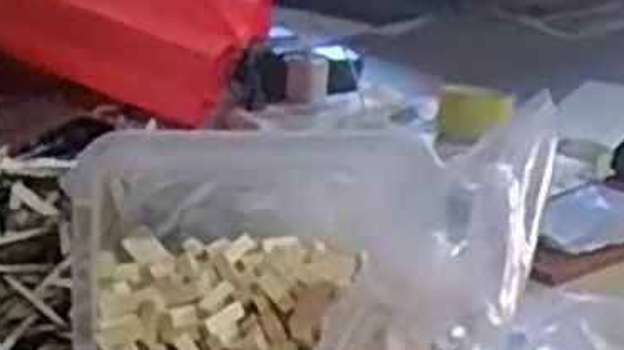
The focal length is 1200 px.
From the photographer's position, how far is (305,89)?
1544 millimetres

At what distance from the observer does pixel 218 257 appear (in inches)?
32.79

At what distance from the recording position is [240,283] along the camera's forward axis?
79.4 centimetres

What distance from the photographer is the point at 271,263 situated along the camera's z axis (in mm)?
820

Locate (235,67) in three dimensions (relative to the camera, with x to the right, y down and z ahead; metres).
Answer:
(-0.102, -0.143, 1.602)

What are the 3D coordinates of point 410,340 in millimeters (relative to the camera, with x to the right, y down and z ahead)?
(58, 97, 712)

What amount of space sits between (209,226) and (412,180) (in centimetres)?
18.9

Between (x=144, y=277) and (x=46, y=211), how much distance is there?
112 millimetres

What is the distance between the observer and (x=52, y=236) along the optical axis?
0.889 meters

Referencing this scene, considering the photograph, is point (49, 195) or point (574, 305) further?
point (49, 195)

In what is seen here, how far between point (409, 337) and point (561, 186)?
0.605 metres

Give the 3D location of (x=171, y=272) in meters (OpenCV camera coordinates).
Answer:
(-0.096, 0.066, 0.815)

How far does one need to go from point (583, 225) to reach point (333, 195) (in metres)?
0.277

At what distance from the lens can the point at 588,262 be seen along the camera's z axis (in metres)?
1.076

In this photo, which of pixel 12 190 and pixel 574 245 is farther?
pixel 574 245

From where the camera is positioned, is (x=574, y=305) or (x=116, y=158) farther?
(x=116, y=158)

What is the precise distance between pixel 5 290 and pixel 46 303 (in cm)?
3.0

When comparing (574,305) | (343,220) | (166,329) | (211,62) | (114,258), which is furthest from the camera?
(211,62)

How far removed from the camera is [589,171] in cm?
130.2

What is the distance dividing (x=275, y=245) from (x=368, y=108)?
67.8 centimetres

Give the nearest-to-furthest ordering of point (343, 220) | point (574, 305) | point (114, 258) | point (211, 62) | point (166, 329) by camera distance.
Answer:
point (574, 305) → point (166, 329) → point (114, 258) → point (343, 220) → point (211, 62)

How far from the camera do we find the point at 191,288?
2.585 ft

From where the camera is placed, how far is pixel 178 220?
93.8 cm
